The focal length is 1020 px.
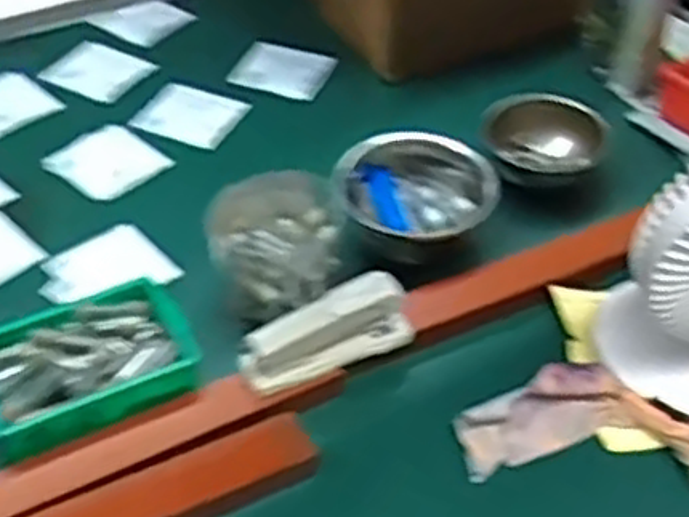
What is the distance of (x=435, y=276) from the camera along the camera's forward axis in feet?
2.662

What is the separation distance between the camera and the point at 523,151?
0.929 metres

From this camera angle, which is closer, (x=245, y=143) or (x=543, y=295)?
(x=543, y=295)

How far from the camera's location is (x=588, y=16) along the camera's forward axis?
3.332 feet

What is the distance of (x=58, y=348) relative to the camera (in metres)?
0.727

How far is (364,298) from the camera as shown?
709mm

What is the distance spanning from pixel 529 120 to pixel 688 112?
0.153 m

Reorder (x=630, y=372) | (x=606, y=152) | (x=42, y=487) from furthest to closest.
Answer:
(x=606, y=152) > (x=630, y=372) > (x=42, y=487)

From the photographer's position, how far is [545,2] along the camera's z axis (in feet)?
3.476

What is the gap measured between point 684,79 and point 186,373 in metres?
0.542

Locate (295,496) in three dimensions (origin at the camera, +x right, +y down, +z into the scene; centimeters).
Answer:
(-3.3, 16.3, 69.5)

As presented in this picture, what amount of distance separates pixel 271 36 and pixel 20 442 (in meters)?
0.554

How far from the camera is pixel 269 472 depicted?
0.683 metres

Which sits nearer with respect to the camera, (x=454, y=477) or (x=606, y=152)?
(x=454, y=477)

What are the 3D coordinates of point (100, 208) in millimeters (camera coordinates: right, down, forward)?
(-214, -43, 905)

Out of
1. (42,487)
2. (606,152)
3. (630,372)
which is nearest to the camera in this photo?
(42,487)

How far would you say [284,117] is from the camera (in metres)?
1.016

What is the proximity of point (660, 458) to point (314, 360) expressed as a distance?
24.9 cm

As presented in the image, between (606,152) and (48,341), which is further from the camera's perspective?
(606,152)

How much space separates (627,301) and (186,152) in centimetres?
44.7

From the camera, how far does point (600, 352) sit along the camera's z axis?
0.761 m

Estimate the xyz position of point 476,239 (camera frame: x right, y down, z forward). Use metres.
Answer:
(0.108, -0.015, 0.833)

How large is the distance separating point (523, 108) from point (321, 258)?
26.9 centimetres
